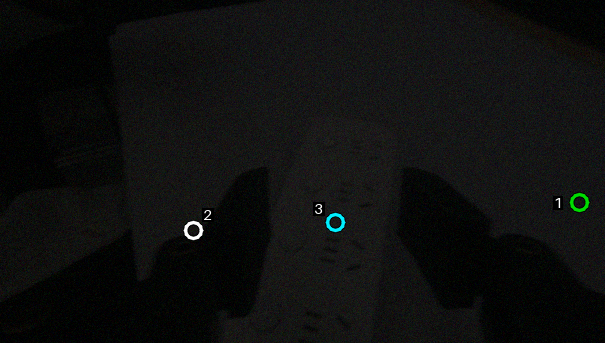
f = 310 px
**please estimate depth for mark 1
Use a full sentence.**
The estimated depth of mark 1 from the camera is 24.1 centimetres.

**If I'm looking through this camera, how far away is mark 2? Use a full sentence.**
As far as I can tell, mark 2 is 21.7 centimetres from the camera.

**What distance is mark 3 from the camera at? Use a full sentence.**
The distance from the camera to mark 3 comes out to 18.6 centimetres.

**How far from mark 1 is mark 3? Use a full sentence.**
The actual distance between mark 3 and mark 1 is close to 20.5 centimetres.

